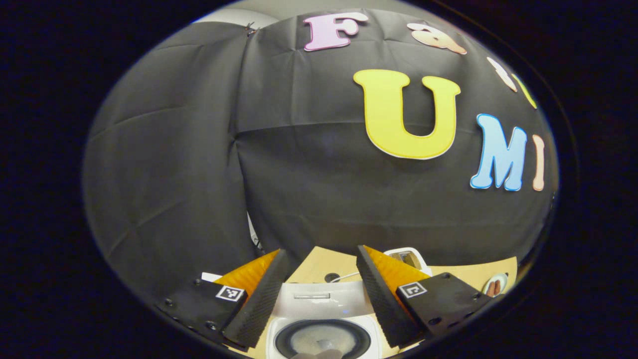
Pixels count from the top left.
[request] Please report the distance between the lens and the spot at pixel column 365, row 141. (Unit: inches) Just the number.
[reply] 18.6
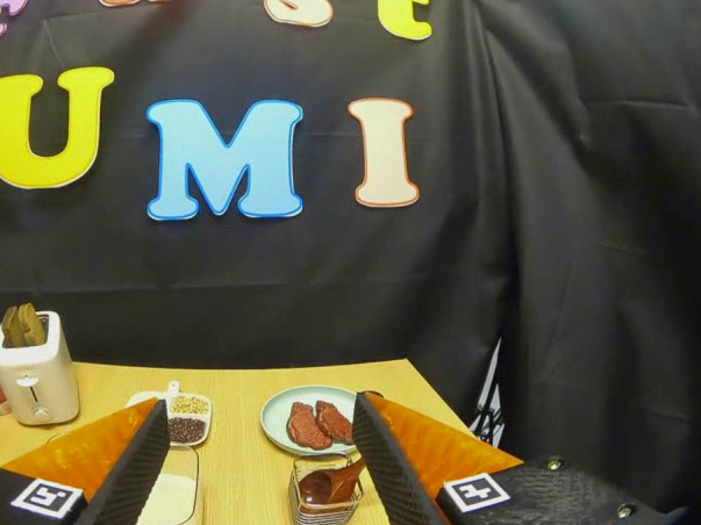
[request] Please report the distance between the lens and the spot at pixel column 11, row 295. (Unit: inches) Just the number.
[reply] 23.8
